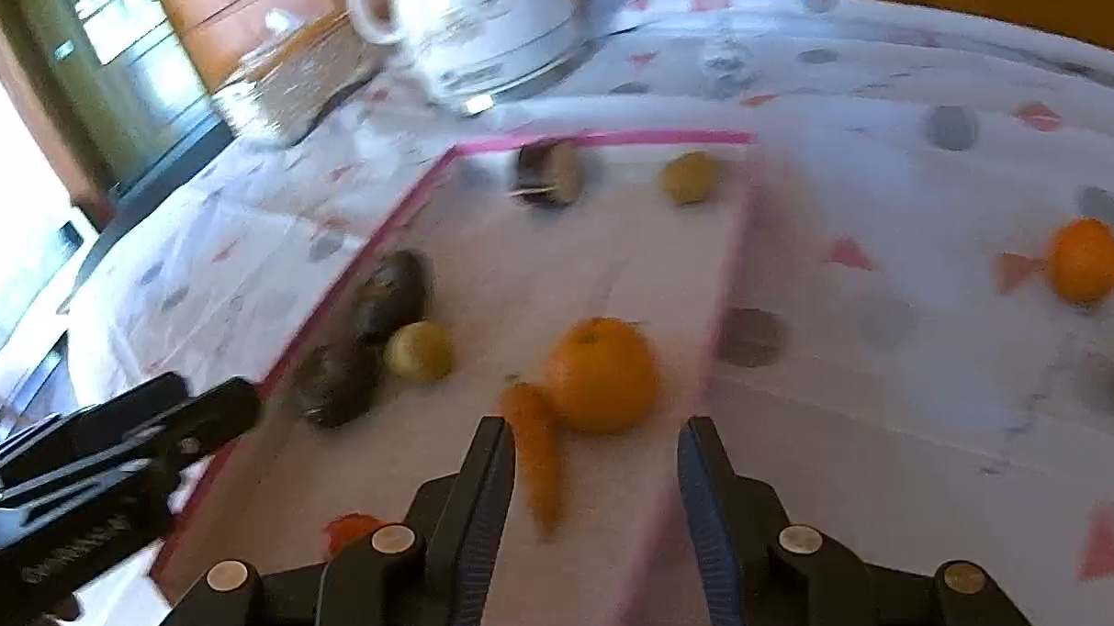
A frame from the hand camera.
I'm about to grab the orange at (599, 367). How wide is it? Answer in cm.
Roughly 3.8 cm

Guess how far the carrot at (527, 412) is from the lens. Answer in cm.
Roughly 19.3 cm

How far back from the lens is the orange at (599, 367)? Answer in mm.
Roughly 183 mm

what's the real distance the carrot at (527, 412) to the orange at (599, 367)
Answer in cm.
Roughly 3.2 cm

